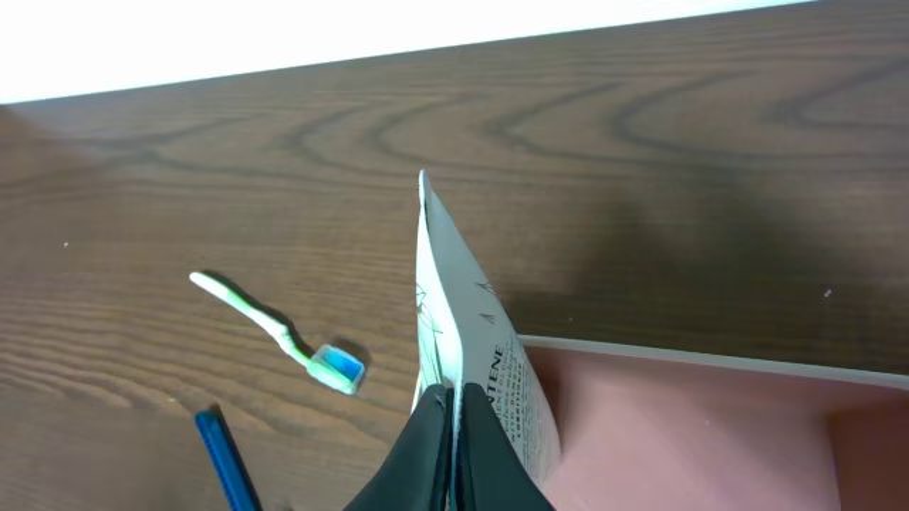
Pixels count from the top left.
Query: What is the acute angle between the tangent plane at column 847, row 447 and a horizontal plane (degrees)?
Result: 86
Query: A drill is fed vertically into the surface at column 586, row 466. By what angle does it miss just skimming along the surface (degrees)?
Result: 89
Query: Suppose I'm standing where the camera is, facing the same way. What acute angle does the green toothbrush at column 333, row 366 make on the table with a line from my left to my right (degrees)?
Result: 28
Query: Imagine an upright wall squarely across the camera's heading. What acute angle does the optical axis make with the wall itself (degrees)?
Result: 29
